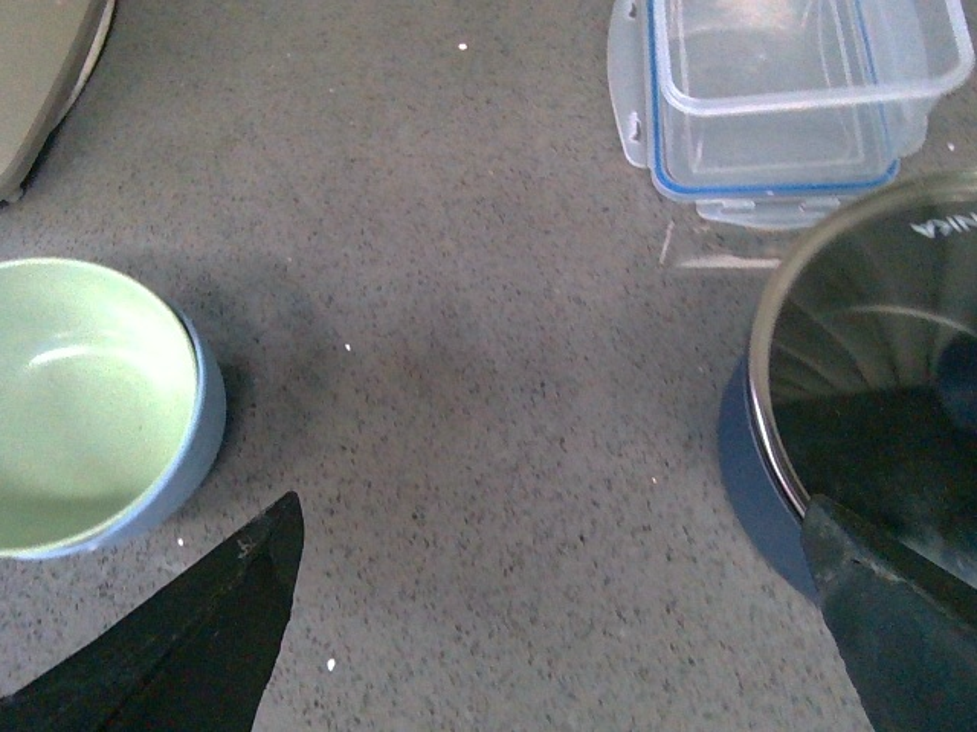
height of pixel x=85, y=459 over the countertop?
2.5 centimetres
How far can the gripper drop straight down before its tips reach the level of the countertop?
19.5 centimetres
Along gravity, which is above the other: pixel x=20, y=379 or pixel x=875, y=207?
Pixel x=875, y=207
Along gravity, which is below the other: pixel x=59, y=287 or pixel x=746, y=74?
Pixel x=746, y=74
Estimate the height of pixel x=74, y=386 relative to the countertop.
3.4 centimetres
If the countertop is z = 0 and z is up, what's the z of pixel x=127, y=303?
6.3 centimetres
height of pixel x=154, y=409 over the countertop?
2.0 centimetres
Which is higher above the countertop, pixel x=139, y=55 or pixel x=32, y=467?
Pixel x=32, y=467
